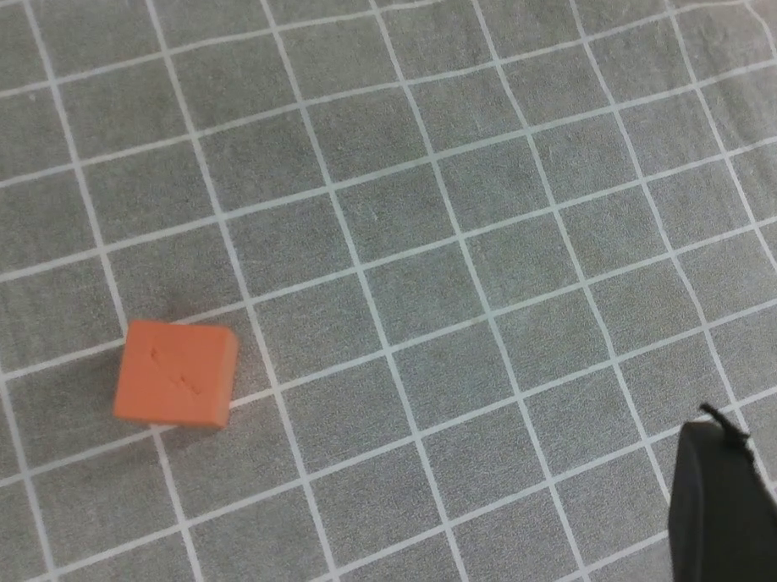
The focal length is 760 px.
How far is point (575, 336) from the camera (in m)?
0.352
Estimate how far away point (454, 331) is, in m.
0.340
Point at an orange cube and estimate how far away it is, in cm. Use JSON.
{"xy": [174, 373], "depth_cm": 27.8}
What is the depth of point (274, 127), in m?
0.344
